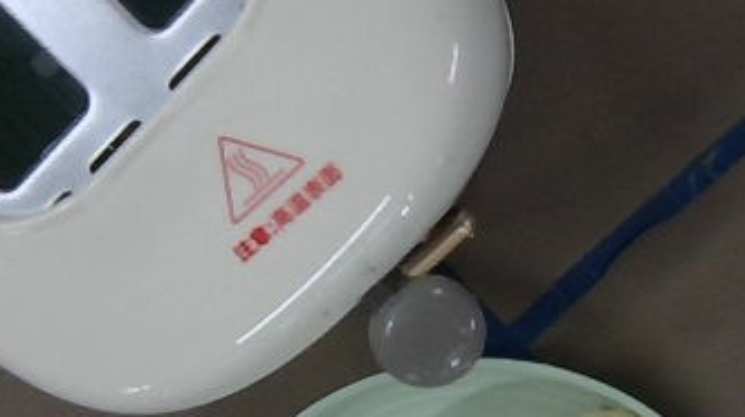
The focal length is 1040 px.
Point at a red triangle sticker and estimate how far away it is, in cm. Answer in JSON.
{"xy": [256, 169], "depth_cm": 18.9}
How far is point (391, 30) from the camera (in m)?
0.185
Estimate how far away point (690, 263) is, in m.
0.352
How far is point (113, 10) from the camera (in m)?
0.188
